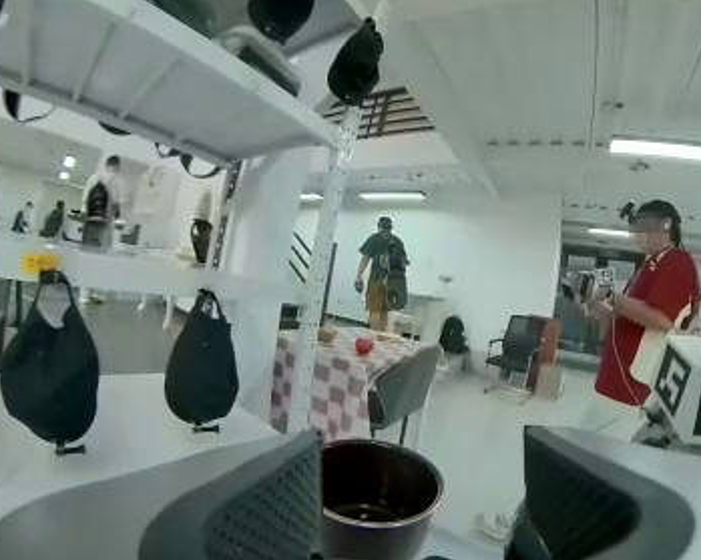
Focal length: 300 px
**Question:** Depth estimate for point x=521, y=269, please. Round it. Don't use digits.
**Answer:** three hundred eighty-one centimetres

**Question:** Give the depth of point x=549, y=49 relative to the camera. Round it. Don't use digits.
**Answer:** one hundred fifty-two centimetres

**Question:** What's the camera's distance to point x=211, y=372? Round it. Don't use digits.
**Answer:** fifty-four centimetres

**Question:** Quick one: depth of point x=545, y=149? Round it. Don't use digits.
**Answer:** two hundred seventy-two centimetres

